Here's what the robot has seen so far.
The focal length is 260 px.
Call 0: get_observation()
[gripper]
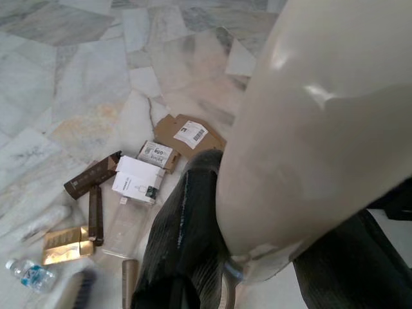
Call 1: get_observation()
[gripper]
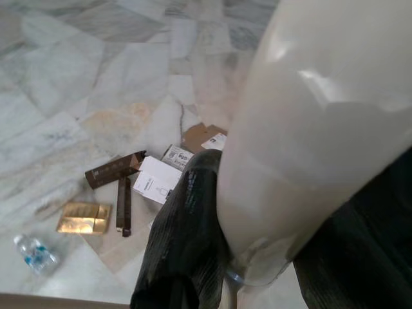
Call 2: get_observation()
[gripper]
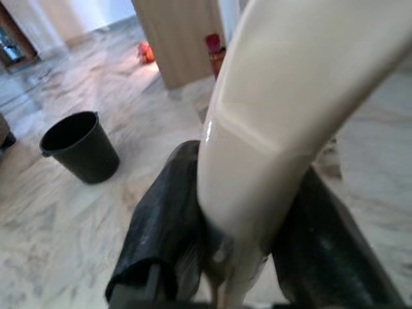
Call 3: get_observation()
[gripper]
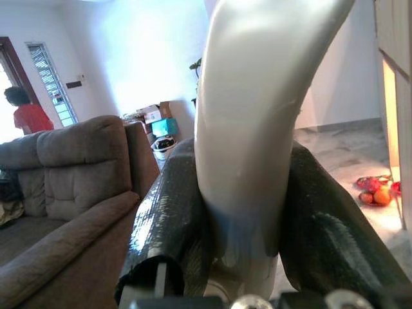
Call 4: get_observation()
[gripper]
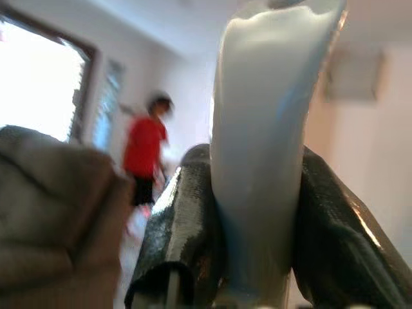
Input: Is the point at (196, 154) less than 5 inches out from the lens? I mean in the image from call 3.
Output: yes
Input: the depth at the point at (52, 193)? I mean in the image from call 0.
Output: 32.8 inches
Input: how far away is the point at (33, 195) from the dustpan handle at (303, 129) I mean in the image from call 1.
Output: 37.0 inches
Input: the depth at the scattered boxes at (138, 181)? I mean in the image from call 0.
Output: 31.4 inches
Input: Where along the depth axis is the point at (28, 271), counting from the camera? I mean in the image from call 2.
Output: 39.8 inches
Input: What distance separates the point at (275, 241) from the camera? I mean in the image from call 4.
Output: 2.5 inches
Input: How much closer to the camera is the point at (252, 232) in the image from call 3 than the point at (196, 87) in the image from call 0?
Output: 39.6 inches
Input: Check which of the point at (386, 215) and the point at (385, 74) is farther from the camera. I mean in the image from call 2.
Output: the point at (386, 215)
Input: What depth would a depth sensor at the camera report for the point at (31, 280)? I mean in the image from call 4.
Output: 32.0 inches
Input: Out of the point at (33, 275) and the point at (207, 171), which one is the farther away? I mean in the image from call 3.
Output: the point at (33, 275)
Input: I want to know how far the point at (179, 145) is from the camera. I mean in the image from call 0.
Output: 34.9 inches
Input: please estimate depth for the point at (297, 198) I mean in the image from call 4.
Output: 2.4 inches
